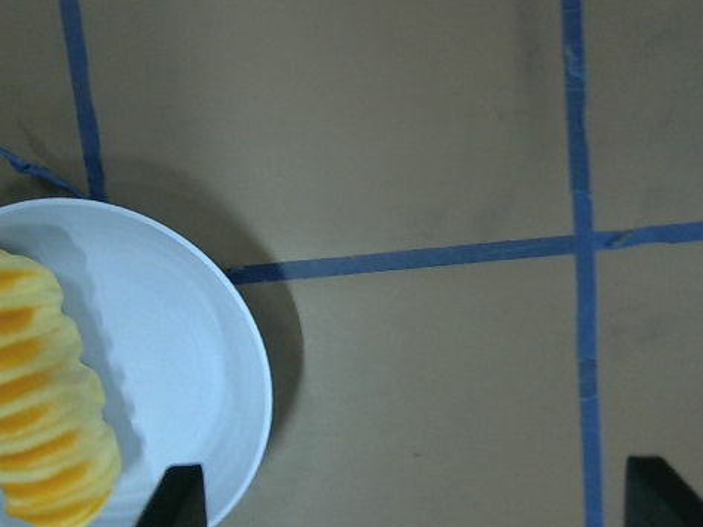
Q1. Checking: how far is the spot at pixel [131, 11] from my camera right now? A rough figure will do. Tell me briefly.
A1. The camera is 33 cm from the spot at pixel [131, 11].

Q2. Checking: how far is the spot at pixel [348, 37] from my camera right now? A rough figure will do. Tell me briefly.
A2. The camera is 33 cm from the spot at pixel [348, 37].

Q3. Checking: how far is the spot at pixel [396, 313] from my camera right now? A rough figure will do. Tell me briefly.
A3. The camera is 36 cm from the spot at pixel [396, 313].

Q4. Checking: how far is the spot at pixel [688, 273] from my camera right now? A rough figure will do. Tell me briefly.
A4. The camera is 35 cm from the spot at pixel [688, 273].

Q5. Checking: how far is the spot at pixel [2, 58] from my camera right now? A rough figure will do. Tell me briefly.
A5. The camera is 34 cm from the spot at pixel [2, 58].

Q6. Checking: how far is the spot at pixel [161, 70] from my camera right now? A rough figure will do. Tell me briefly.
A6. The camera is 34 cm from the spot at pixel [161, 70].

